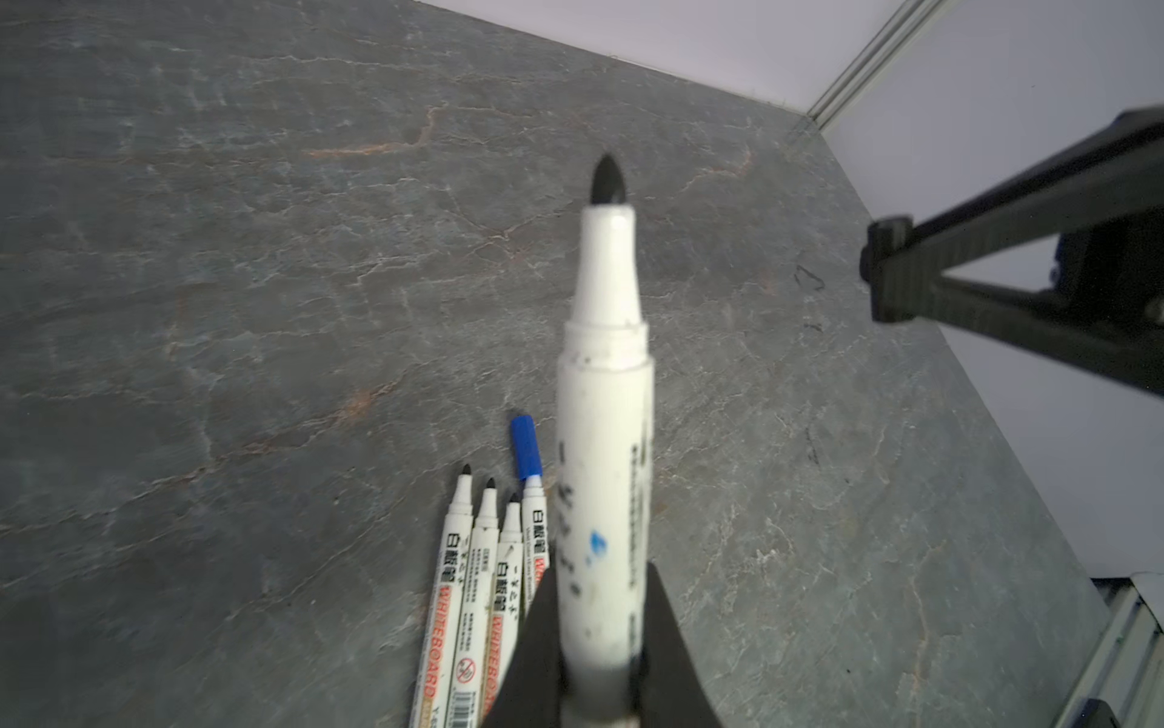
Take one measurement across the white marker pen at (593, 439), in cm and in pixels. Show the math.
True size ~ 1.3 cm
Endpoints: (557, 439), (651, 441)
Apparent size = sqrt((651 - 557)**2 + (441 - 439)**2) = 94 px
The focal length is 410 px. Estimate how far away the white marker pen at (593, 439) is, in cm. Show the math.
Distance = focal length * true size / apparent size = 410 * 1.3 / 94 = 5.7 cm
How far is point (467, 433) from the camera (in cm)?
23.8
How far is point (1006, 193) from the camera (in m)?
0.13
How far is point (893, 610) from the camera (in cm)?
31.5
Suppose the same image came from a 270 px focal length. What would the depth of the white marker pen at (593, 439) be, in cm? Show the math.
Distance = focal length * true size / apparent size = 270 * 1.3 / 94 = 3.7 cm
